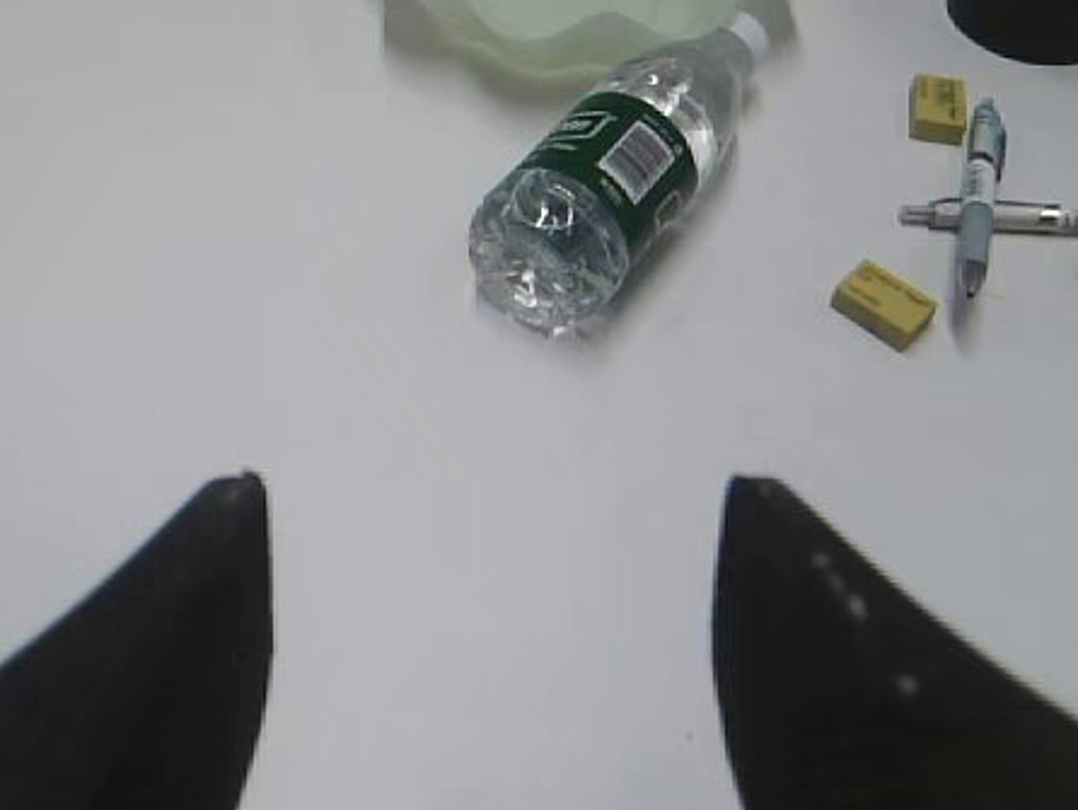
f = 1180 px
Tell me if the bottle at (610, 177) would slide into a 30 mm opening without touching the sides. Write 1 for yes and 0 for no.
0
